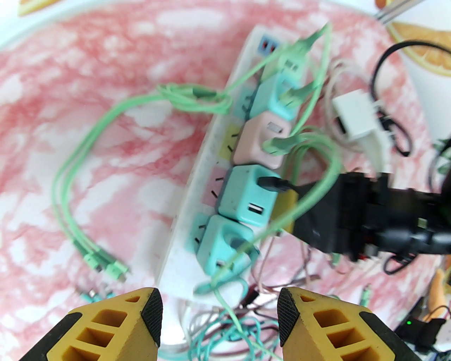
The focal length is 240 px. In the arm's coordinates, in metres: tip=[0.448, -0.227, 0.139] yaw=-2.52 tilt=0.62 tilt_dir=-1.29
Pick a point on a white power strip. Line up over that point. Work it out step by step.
White power strip: at (176, 243)
Going straight down, the gripper lands at: (177, 250)
Offset right in the image ≈ 0.000 m
Offset up in the image ≈ 0.006 m
Image right, in the arm's axes = (cos(yaw), sin(yaw)) = (cos(-2.52), sin(-2.52)) = (-0.813, -0.582)
Image up, in the arm's axes = (-sin(yaw), cos(yaw)) = (0.582, -0.813)
Move = offset right × image right + offset up × image up = 0.000 × (-0.813, -0.582) + 0.006 × (0.582, -0.813) = (0.003, -0.005) m
Goal = tip + move = (0.448, -0.227) + (0.003, -0.005) = (0.451, -0.232) m
Distance to move = √(0.003² + (-0.005)²) = 0.006 m
Lined up to begin with (within 0.02 m)? 0.006 < 0.02, so yes
